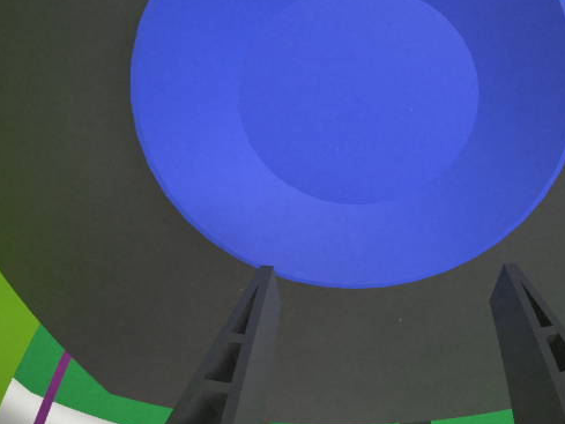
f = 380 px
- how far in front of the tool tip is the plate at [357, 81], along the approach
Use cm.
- The plate at [357, 81] is 6.6 centimetres ahead.
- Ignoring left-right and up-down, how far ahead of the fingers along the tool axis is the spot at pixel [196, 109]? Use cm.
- 5.7 centimetres ahead.
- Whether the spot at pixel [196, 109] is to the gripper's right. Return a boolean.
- False
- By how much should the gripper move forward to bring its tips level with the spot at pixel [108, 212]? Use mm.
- Close to 68 millimetres.
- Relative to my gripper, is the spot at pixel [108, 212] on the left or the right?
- Left, I think.
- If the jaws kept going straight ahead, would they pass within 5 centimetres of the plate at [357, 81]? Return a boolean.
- True
